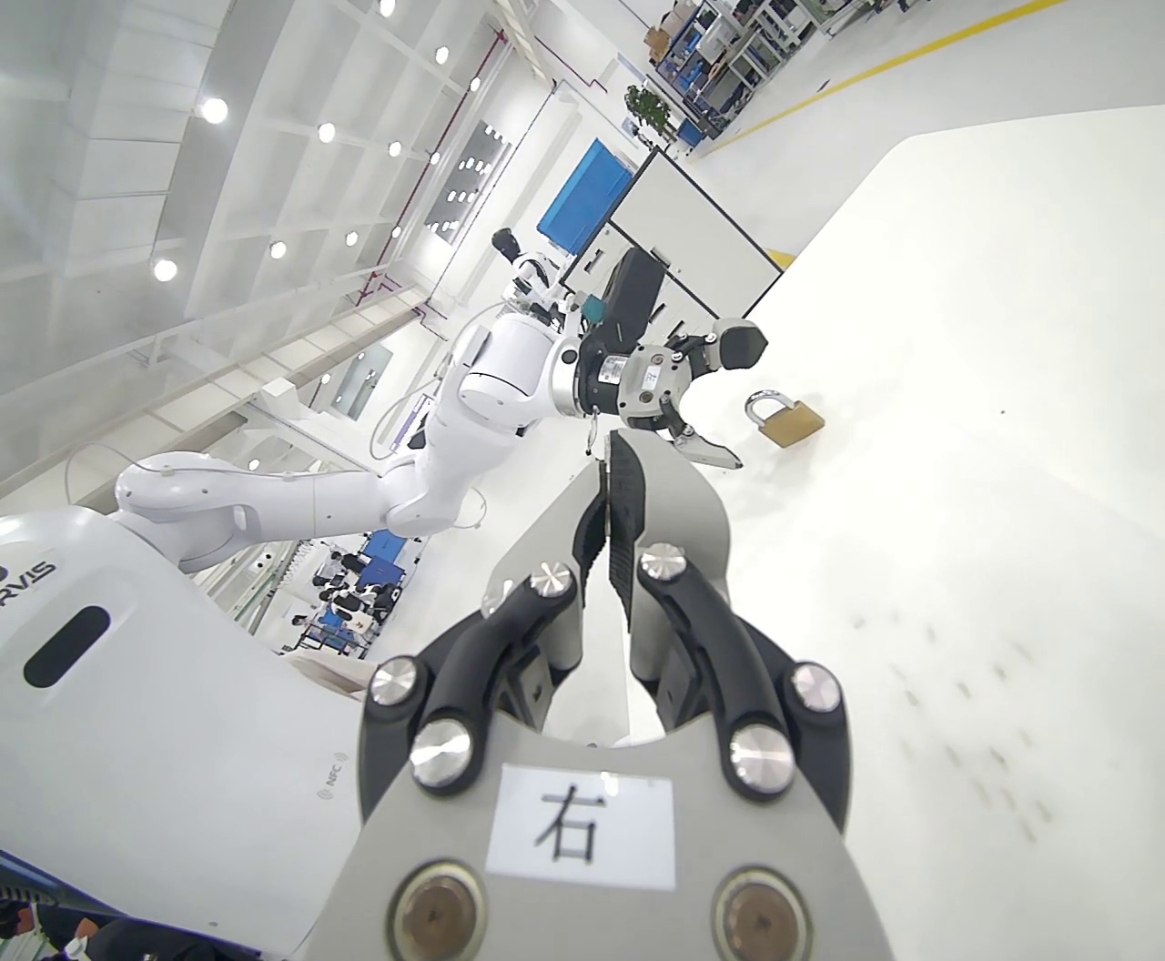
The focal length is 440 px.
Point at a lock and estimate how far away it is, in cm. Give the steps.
Position in the image: (795, 421)
Edge pixels: (766, 437), (793, 401)
Apparent size = sqrt((793 - 766)^2 + (437 - 401)^2) = 45 px
True size: about 3.9 cm
Distance = focal length * true size / apparent size = 440 * 3.9 / 45 = 38.1 cm
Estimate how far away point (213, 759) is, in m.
0.321
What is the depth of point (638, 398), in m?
0.371
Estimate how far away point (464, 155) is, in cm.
559.7
